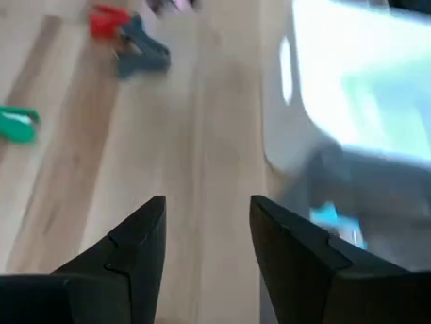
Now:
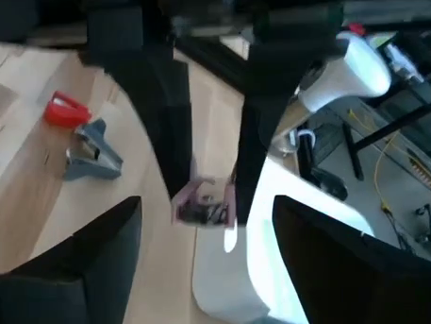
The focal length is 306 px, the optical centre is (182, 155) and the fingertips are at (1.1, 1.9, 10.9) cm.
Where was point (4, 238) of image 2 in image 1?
[82, 134]
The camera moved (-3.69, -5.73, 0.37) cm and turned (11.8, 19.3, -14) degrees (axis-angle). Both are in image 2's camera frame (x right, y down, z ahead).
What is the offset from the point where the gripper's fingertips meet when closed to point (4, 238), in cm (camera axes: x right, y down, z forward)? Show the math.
Same point in image 1: (82, 134)
Lens distortion: small
Without the rotation = (82, 134) rotated by (-11.8, -19.3, 14) degrees = (-49, 157)
Shift in y = 157 - 238 = -81 px
Pixels from centre = 157 - 155 = 2 px
Depth = (focal length * move down - pixels from centre * move ahead) / shift = (306 * (-5.73) - 2 * 0.37) / (-81) = (-1753.38 - 0.74) / (-81) = -1754.12 / (-81) = 21.7 cm
Right of the camera ~ -12.9 cm
Down from the camera ~ 5.9 cm
From the fingertips = (right, down, depth) - fingertips = (-12.9, 5.9, 21.7) - (1.1, 1.9, 10.9) = (-14.0, 4.0, 10.8) cm
Would closing now pinch that exact spot? no
